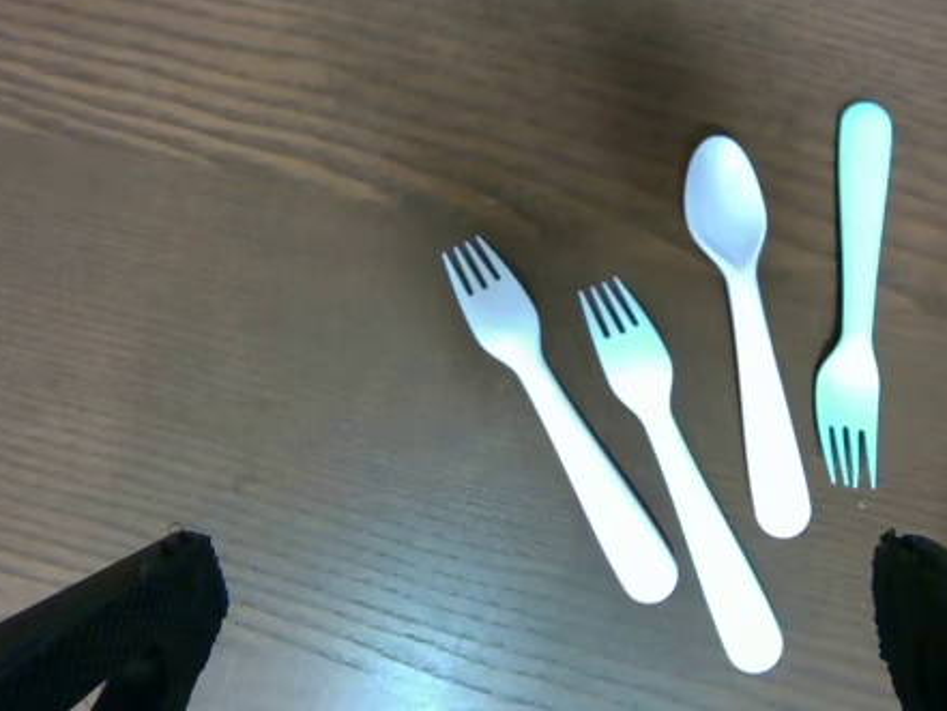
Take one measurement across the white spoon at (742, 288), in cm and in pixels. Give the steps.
Physical span: about 16.3 cm
Edges: (709, 137), (797, 533)
Span in the image = sqrt((797 - 709)^2 + (533 - 137)^2) = 406 px
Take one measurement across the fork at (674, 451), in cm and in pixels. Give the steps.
Physical span: about 16.1 cm
Edges: (602, 285), (768, 667)
Span in the image = sqrt((768 - 602)^2 + (667 - 285)^2) = 417 px
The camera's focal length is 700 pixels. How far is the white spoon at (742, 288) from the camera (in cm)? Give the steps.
Distance = focal length * physical span / span in the image = 700 * 16.3 / 406 = 28.1 cm
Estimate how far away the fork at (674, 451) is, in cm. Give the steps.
Distance = focal length * physical span / span in the image = 700 * 16.1 / 417 = 27.0 cm
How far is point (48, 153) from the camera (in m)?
0.290
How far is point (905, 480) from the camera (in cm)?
27.8
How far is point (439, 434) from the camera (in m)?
0.276
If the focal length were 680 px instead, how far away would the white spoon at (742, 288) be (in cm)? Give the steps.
Distance = focal length * physical span / span in the image = 680 * 16.3 / 406 = 27.3 cm
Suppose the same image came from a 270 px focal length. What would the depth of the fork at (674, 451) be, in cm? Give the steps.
Distance = focal length * physical span / span in the image = 270 * 16.1 / 417 = 10.4 cm
